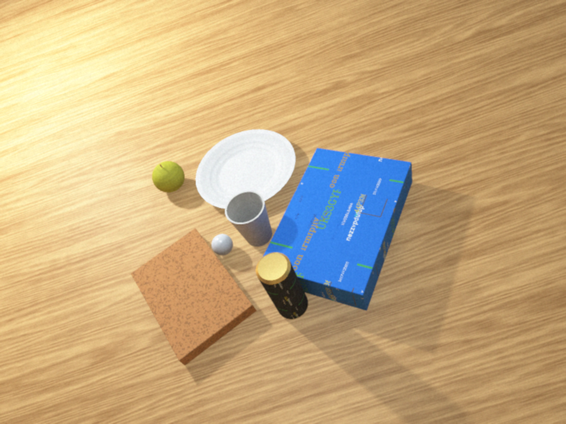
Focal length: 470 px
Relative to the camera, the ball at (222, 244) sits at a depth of 86 cm.
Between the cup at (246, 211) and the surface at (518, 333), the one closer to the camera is the surface at (518, 333).
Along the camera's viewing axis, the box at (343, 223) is 80 cm out.
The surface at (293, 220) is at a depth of 83 cm.
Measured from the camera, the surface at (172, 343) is 78 cm away.
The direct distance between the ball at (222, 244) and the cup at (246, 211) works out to 8 cm.
